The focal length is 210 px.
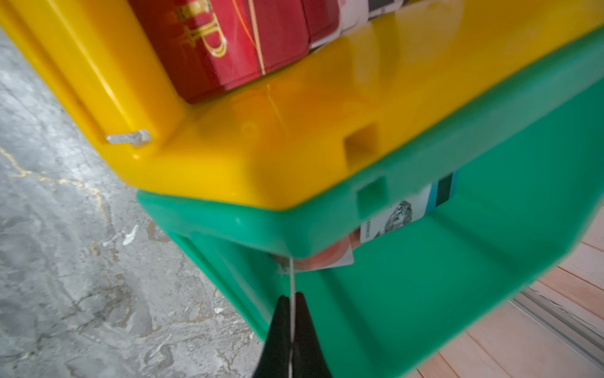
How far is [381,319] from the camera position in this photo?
0.12m

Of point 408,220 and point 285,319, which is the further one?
point 408,220

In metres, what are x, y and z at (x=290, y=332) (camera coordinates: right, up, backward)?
(0.000, -0.046, -0.071)

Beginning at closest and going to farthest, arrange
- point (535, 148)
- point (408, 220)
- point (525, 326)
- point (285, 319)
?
1. point (285, 319)
2. point (535, 148)
3. point (408, 220)
4. point (525, 326)

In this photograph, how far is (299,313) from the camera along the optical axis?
0.08 meters

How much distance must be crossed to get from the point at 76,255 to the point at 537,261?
242 mm

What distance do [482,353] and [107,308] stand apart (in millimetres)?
586

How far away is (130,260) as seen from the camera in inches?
4.58

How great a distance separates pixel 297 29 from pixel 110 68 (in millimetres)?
62

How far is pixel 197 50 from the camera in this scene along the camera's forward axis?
0.07 metres

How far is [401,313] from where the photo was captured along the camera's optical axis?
0.12m

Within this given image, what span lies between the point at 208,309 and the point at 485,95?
6.95 inches

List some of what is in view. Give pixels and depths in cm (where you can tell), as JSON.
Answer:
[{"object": "green bin", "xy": [424, 294], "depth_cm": 12.1}, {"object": "orange-red circle", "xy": [327, 260], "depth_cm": 13.2}, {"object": "thin whitish card", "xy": [291, 281]}, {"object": "printed card", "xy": [401, 213], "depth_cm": 14.0}]

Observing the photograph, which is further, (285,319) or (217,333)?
(217,333)

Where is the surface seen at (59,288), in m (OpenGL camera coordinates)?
(-0.120, -0.049, -0.109)

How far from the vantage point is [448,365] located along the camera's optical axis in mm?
398

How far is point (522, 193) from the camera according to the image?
117mm

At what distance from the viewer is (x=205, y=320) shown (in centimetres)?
15.4
